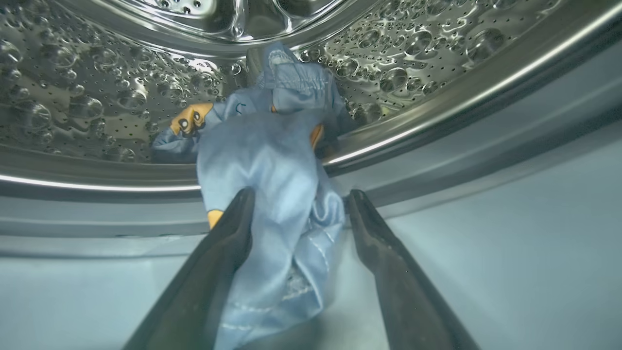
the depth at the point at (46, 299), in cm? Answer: 9.7 cm
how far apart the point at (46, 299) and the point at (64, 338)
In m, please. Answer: 0.019 m
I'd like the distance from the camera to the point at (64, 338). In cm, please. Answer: 9.5 cm
